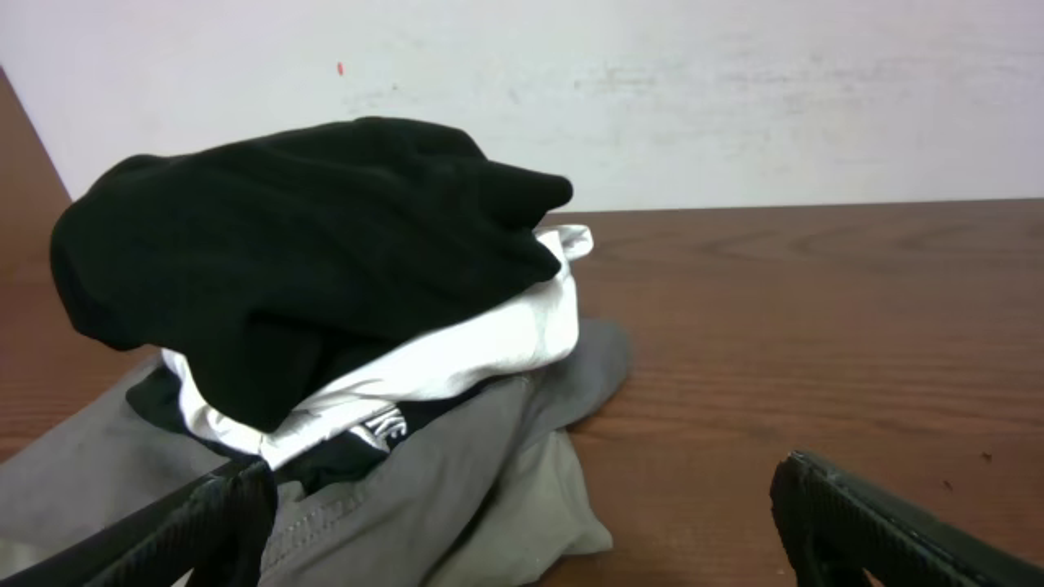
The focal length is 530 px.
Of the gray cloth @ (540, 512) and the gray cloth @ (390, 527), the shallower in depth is the gray cloth @ (390, 527).
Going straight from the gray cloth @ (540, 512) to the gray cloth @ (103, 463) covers 20.8 centimetres.
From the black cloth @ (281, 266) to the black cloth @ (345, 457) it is 7.9 centimetres.
